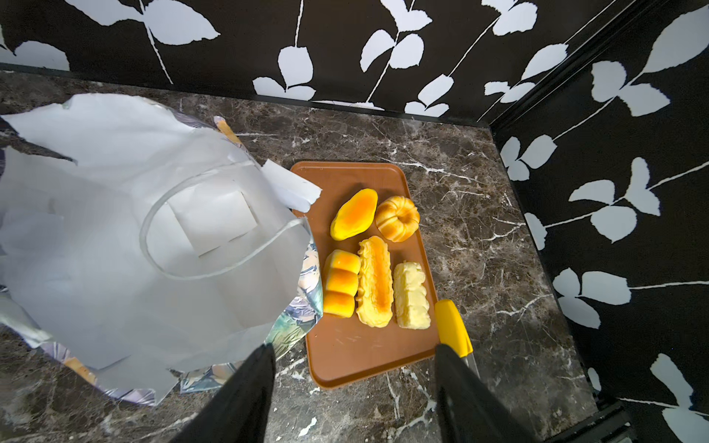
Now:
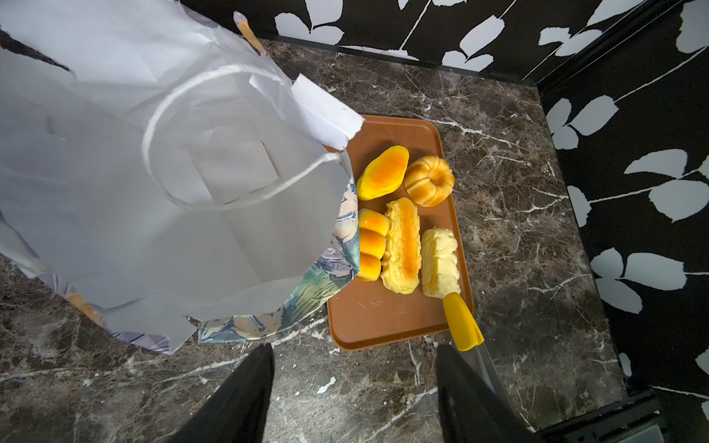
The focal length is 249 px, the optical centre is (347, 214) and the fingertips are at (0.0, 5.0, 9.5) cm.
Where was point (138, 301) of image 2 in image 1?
[124, 360]
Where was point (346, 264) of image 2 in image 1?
[311, 310]
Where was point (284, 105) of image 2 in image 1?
[256, 178]
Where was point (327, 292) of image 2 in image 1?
[294, 336]
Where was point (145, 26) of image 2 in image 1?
[139, 122]
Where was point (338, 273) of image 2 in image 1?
[304, 318]
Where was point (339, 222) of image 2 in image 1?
[303, 275]
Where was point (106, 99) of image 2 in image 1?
[101, 178]
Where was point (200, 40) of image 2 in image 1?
[185, 128]
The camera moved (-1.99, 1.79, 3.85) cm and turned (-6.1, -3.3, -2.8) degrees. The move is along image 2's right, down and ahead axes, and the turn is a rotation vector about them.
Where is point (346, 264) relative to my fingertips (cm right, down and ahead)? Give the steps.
Match in image 1: (311, 310)
Lens distortion: small
Corrected for the turn = (311, 310) rotated by (6.1, 3.3, 2.8) degrees = (323, 279)
Disparity in x = 323 - 346 = -23 px
Pixels from centre = 323 - 347 = -24 px
Depth = (focal length * move right - pixels from centre * move ahead) / disparity = (249 * (-1.99) - (-24) * 3.85) / (-23) = (-495.51 - (-92.4)) / (-23) = -403.11 / (-23) = 17.5 cm
Right of the camera ~ -0.1 cm
Down from the camera ~ 3.3 cm
Offset = (right, down, depth) - fingertips = (-0.1, 3.3, 17.5) - (0.0, 5.0, 9.5) = (-0.1, -1.7, 8.0) cm
Would the fingertips close on that exact spot? no
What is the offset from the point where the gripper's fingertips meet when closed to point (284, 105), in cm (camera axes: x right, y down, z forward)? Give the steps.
Match in image 1: (256, 178)
Lens distortion: small, but non-square pixels can throw off triangulation
Depth by eye ~ 18.1 cm
Right of the camera ~ -4.6 cm
Down from the camera ~ -7.4 cm
Offset = (right, down, depth) - fingertips = (-4.6, -7.4, 18.1) - (0.0, 5.0, 9.5) = (-4.6, -12.4, 8.6) cm
Would the fingertips close on that exact spot? no
